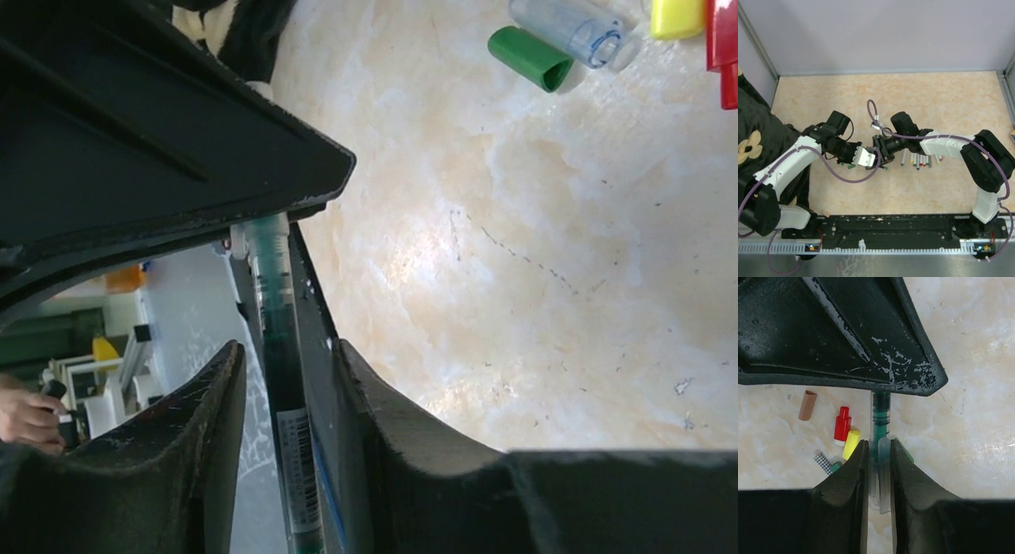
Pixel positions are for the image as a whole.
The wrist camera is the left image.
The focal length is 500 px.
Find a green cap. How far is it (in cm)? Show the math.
Pixel: (523, 55)
Edge pixels: (494, 32), (563, 78)
Size in the image = sqrt((563 - 494)^2 + (78 - 32)^2) = 83 px
Actual size ≈ 3.0 cm
Distance from the camera = focal length * actual size / size in the image = 500 * 3.0 / 83 = 18.1 cm
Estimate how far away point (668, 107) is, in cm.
14.6
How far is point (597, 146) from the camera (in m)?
0.17
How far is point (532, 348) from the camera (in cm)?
19.7
